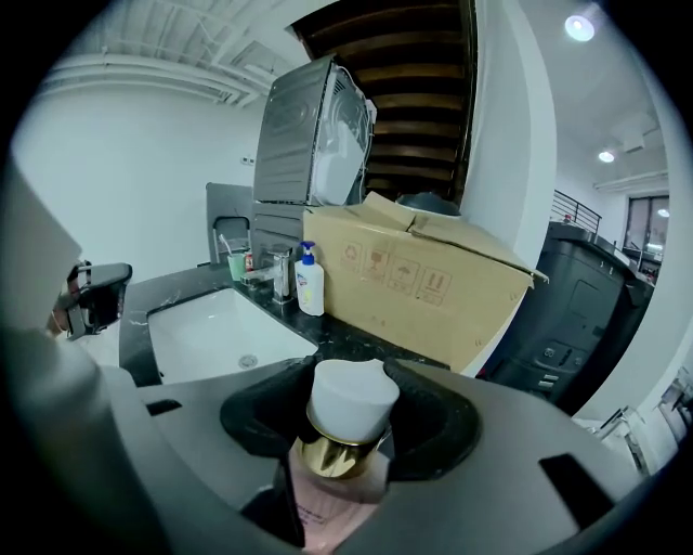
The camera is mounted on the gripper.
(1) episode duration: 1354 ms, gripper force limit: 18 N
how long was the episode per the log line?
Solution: 1354 ms
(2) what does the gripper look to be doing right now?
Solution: holding a bottle with a white and gold top
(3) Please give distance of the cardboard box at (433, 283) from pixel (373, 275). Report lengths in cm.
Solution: 12.4 cm
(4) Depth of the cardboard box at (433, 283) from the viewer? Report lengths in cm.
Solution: 28.1 cm
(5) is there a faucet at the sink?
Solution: Yes, there's a metal faucet at the edge of the sink.
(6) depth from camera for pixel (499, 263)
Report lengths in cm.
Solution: 20.9 cm
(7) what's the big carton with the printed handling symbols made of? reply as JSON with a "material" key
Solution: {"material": "cardboard"}
